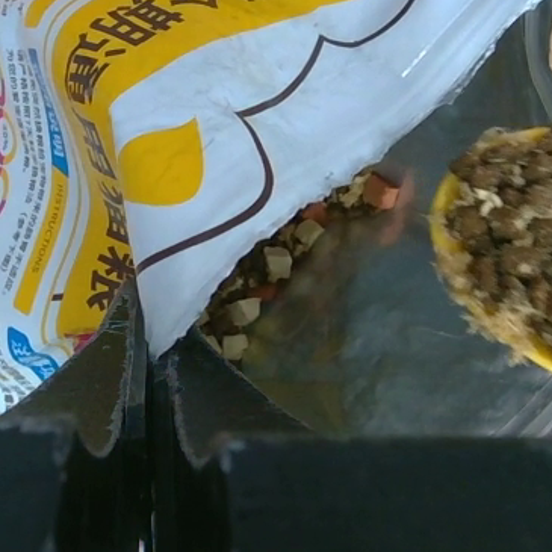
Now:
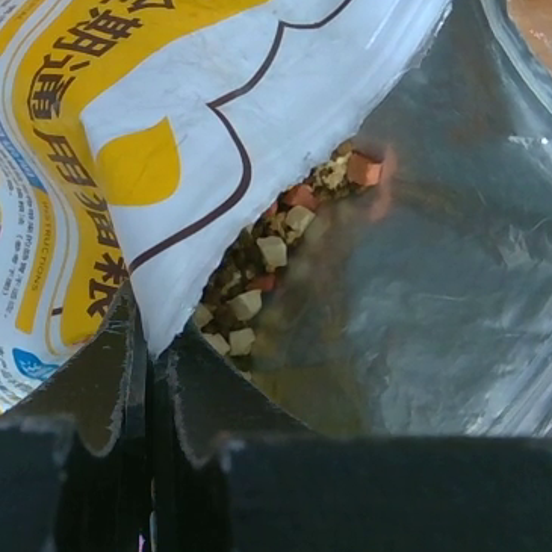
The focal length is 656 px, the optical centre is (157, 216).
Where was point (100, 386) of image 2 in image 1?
on the gripper
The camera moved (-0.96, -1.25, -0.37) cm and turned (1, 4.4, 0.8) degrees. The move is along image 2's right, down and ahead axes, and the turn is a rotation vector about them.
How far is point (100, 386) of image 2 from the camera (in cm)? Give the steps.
Same point in image 1: it moves with the camera, so can't triangulate
Depth ≈ 8.9 cm
